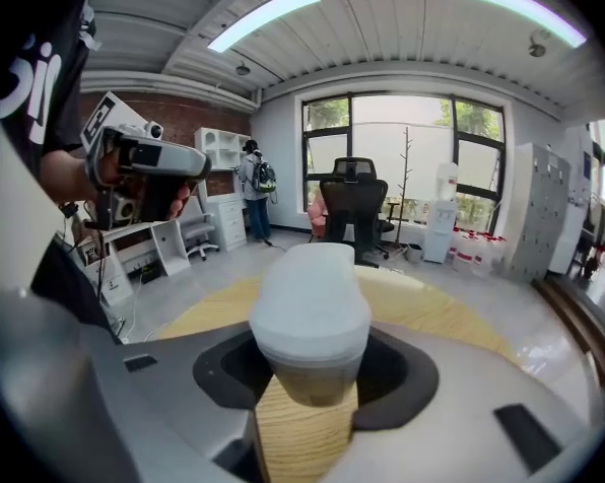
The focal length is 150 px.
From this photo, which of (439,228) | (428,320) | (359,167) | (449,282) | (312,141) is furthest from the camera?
(312,141)

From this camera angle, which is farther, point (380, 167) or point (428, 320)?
point (380, 167)

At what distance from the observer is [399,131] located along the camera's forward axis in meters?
1.872

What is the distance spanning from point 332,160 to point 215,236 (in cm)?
245.3

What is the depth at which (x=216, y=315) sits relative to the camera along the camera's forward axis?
25.8cm

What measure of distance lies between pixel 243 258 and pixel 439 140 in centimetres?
350.0

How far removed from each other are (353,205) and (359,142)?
6.188 ft

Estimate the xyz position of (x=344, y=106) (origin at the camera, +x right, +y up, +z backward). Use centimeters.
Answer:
(70.4, 242.0, -213.1)

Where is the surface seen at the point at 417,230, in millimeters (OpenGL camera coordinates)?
(1720, 165, -1932)

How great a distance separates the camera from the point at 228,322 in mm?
244

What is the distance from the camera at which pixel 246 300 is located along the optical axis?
301mm

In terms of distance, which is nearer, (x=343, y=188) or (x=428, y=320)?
(x=428, y=320)

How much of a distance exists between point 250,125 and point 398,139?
3025 mm

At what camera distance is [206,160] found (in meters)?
0.126

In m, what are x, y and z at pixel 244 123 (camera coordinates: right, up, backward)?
(-1.293, 2.537, -2.738)

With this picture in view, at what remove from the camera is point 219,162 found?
89.42 inches

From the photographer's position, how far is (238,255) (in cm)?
219.1

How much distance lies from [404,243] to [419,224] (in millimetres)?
413

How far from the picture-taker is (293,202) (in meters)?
3.008

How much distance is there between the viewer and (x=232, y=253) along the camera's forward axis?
225.5 centimetres

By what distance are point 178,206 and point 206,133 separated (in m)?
2.776

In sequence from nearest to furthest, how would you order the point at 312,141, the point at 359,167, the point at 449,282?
the point at 359,167 < the point at 449,282 < the point at 312,141
